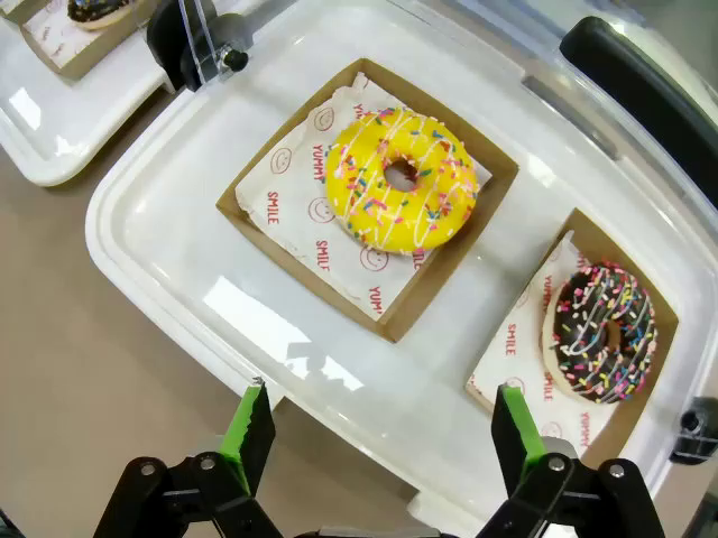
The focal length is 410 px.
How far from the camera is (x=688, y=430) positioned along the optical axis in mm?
219

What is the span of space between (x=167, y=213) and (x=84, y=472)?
0.19m

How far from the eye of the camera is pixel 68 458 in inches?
8.52

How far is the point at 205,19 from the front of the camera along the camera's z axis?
0.20 meters

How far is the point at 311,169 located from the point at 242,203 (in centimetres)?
5.2

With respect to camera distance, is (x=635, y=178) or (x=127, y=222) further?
(x=635, y=178)

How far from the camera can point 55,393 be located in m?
0.22

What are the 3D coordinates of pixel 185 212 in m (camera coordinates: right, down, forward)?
(-0.114, -0.043, 0.246)

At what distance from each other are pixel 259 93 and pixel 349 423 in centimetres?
23.2

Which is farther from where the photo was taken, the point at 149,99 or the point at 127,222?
the point at 149,99

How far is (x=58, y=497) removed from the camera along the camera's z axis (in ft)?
0.69

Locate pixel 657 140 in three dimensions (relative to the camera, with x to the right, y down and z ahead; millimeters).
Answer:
(75, -35, 79)

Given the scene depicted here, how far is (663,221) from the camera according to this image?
11.31 inches

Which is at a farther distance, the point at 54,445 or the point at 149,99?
the point at 149,99

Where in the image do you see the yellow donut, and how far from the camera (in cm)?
(403, 183), 24.6 cm

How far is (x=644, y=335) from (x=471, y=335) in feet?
0.41

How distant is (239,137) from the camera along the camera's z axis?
259 mm

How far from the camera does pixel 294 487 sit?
0.23 metres
